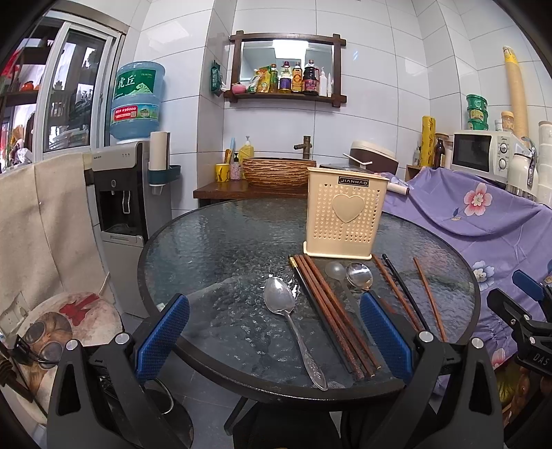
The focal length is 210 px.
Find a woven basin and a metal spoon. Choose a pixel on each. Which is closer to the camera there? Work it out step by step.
Woven basin: at (263, 172), depth ≈ 94.2 cm
Metal spoon: at (359, 275), depth ≈ 29.3 cm
Compare the depths: 29.3 < 94.2
Answer: metal spoon
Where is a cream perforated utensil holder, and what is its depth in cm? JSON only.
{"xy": [345, 201], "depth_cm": 33.8}
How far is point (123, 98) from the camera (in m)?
0.608
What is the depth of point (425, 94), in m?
1.022
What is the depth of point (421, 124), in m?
1.121
